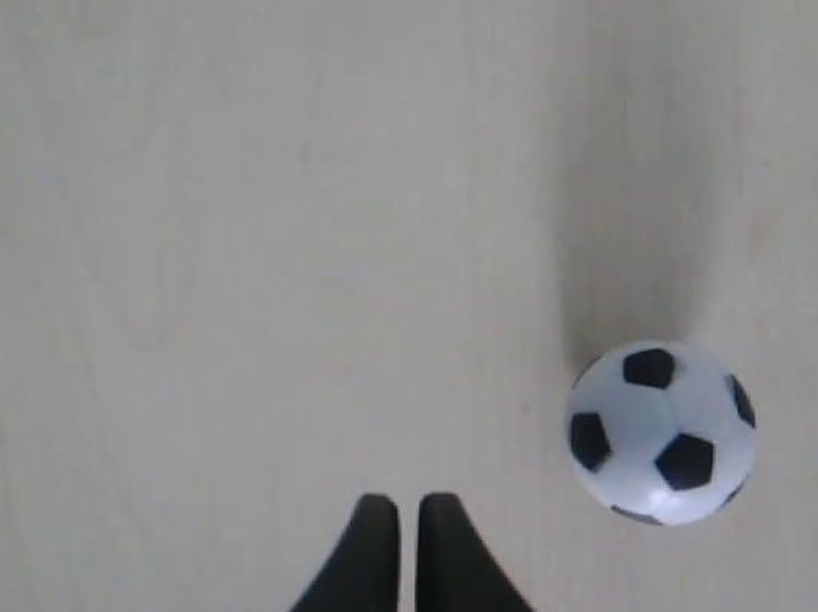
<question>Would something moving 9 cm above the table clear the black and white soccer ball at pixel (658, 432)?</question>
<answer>yes</answer>
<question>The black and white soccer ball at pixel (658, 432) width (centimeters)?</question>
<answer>3.2 cm</answer>
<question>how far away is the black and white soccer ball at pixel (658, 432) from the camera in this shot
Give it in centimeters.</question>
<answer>13.4 cm</answer>
